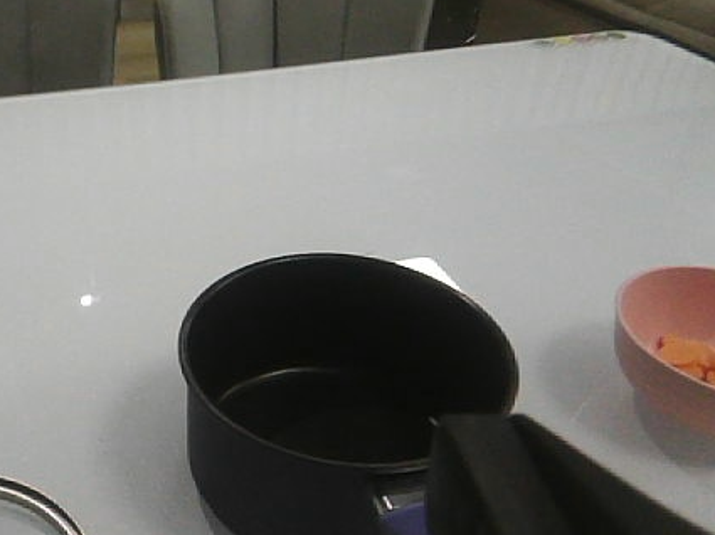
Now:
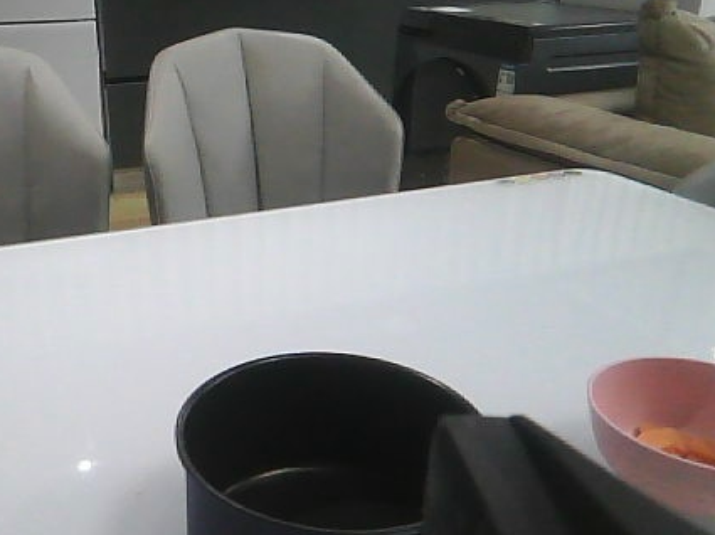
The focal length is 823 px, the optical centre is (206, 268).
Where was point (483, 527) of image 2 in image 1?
on the gripper
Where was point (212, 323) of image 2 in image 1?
[221, 198]
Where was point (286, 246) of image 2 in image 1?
[303, 110]
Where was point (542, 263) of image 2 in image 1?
[575, 142]
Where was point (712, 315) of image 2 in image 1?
out of view
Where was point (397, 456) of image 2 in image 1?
[408, 365]
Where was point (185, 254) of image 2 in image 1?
[195, 116]
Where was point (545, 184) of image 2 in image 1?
[585, 47]
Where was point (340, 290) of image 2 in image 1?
[358, 165]
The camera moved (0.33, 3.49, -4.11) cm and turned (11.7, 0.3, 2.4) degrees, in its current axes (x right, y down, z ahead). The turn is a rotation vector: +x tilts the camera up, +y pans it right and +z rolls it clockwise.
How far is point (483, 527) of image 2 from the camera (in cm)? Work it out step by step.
In image 1: it moves with the camera, so can't triangulate
Estimated depth ≈ 9.0 cm
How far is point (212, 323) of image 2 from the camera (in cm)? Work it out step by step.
In image 1: (221, 198)
Lens distortion: small
Corrected for the turn = (221, 198) rotated by (-11.7, -0.3, -2.4) degrees = (217, 366)
Shift in y = 366 - 323 = 43 px
Pixels from centre = 366 - 268 = 98 px
Depth = (focal length * move down - pixels from centre * move ahead) / shift = (823 * 3.49 - 98 * (-4.11)) / 43 = (2872.27 - (-402.78)) / 43 = 3275.05 / 43 = 76.2 cm
